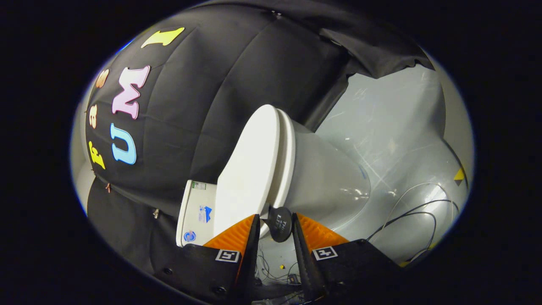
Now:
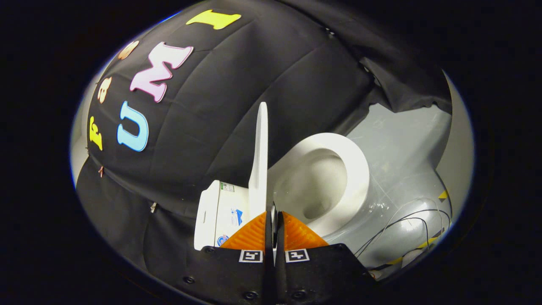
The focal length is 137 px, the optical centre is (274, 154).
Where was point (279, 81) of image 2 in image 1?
[232, 73]
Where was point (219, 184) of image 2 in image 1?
[191, 183]
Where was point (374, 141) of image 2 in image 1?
[357, 115]
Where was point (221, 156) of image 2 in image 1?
[198, 157]
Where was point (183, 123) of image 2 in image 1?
[159, 133]
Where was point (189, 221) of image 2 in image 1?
hidden
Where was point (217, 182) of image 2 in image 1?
[189, 182]
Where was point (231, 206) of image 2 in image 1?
[200, 203]
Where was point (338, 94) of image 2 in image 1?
[303, 71]
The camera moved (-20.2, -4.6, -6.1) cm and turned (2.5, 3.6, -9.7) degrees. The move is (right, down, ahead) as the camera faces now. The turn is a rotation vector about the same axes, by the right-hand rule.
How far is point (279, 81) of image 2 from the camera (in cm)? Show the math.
Same point in image 1: (232, 73)
Lens distortion: too large to triangulate
Depth by eye: about 64.0 cm
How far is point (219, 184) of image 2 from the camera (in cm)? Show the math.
Same point in image 1: (191, 183)
Lens distortion: too large to triangulate
Depth by eye: about 58.0 cm
